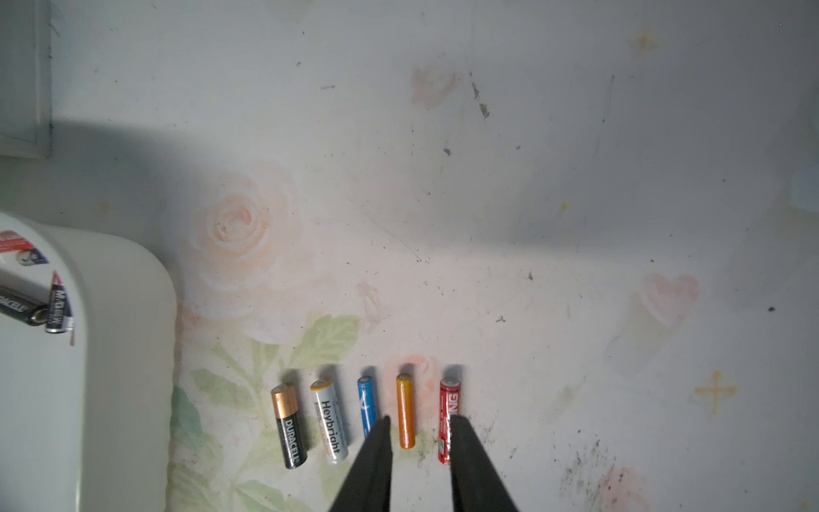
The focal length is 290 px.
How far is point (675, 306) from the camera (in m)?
0.185
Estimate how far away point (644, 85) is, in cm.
17.8
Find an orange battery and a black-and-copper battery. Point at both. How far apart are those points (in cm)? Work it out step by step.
Orange battery: pixel (402, 381), depth: about 18.3 cm
Black-and-copper battery: pixel (286, 402), depth: about 18.3 cm
Offset across the image: about 7.5 cm
Depth offset = 18.3 - 18.3 = 0.0 cm
Total distance = sqrt(offset across the image^2 + depth offset^2) = sqrt(7.5^2 + 0.0^2) = 7.5 cm
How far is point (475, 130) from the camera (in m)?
0.182
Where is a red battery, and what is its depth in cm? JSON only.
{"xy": [450, 385], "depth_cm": 18.1}
